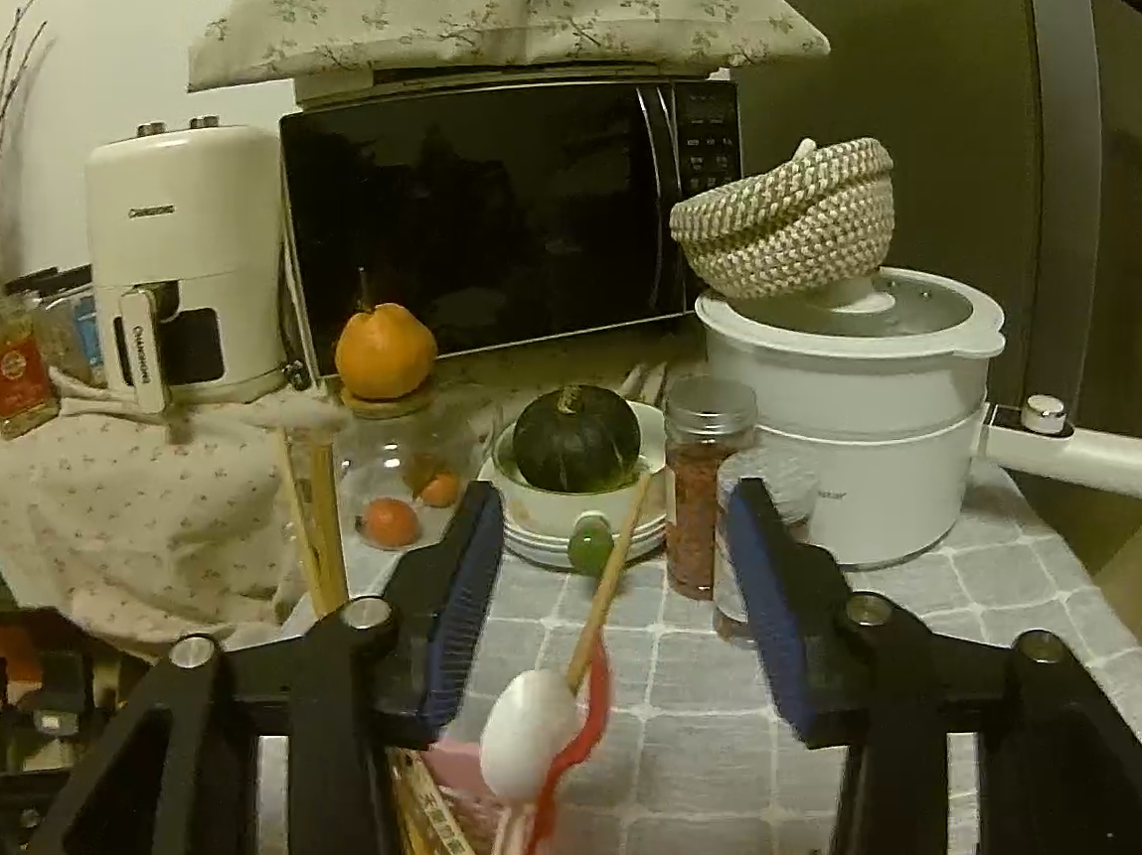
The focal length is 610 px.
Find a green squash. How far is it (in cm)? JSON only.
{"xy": [577, 437], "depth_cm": 44.1}
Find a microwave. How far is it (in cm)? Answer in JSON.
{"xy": [512, 213], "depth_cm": 53.6}
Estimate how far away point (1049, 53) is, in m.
0.40
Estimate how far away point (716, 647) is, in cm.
34.9
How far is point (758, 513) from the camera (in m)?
0.10
